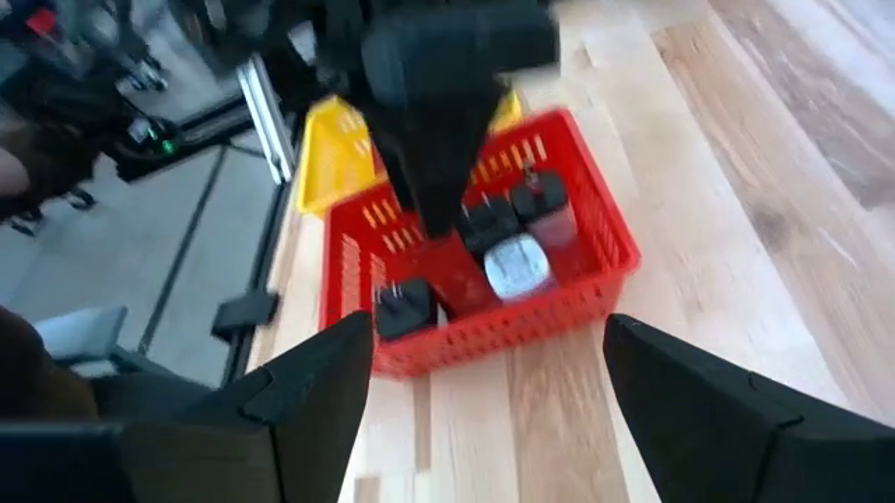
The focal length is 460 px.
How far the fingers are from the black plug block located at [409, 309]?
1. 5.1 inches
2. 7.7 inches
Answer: 1
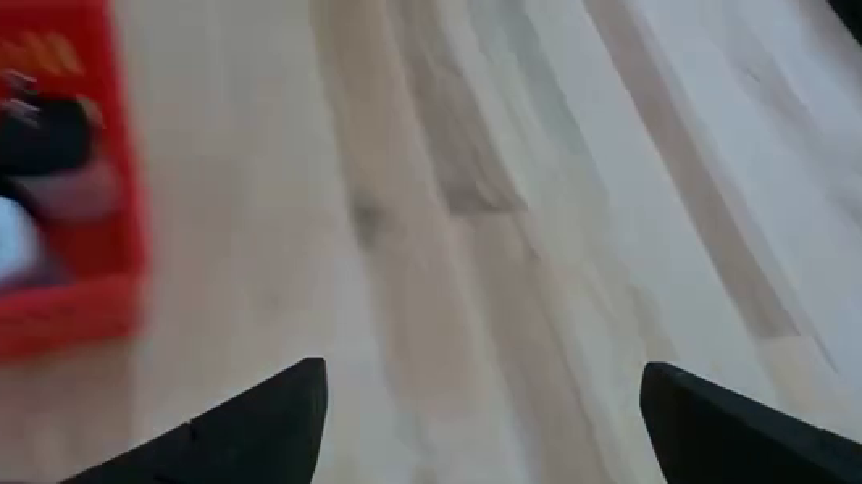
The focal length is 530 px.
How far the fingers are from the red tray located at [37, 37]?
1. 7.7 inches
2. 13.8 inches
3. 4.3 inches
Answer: 1
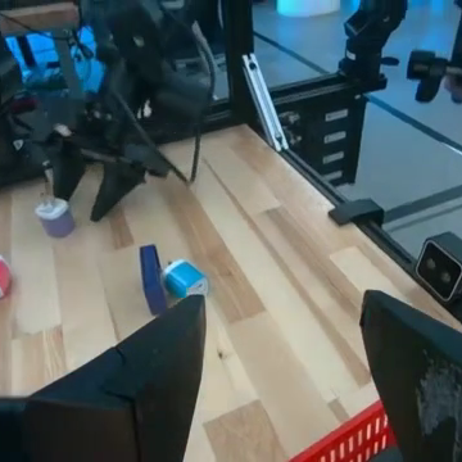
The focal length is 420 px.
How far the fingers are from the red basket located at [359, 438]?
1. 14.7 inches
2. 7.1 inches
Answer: 2
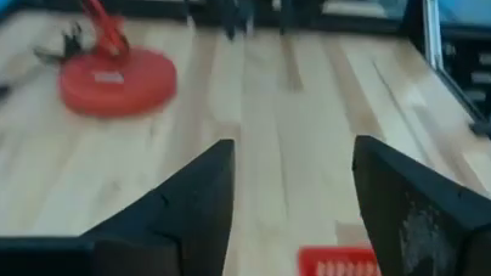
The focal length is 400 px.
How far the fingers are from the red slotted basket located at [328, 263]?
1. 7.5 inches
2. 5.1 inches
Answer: 1
